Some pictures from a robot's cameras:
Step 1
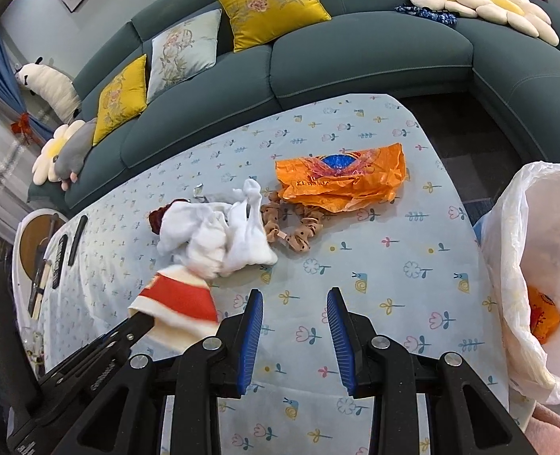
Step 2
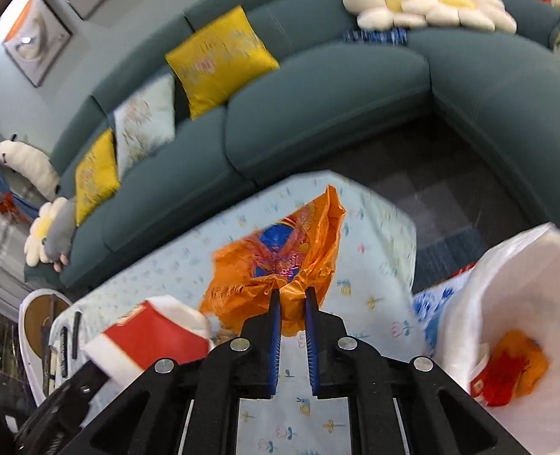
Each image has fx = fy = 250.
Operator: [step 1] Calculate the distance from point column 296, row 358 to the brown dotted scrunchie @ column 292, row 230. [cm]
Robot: 13.1 cm.
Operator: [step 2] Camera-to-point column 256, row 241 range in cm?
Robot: 15.9 cm.
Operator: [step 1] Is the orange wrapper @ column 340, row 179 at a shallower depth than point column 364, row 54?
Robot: Yes.
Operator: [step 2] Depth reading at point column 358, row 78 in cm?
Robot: 59.2 cm.
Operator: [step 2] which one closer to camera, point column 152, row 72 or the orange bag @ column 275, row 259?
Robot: The orange bag @ column 275, row 259.
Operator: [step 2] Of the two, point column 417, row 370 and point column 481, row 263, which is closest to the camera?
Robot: Point column 417, row 370.
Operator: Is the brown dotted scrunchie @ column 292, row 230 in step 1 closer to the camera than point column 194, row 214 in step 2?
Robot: Yes.
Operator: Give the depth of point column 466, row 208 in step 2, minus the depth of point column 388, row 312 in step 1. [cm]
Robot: 43.8 cm.
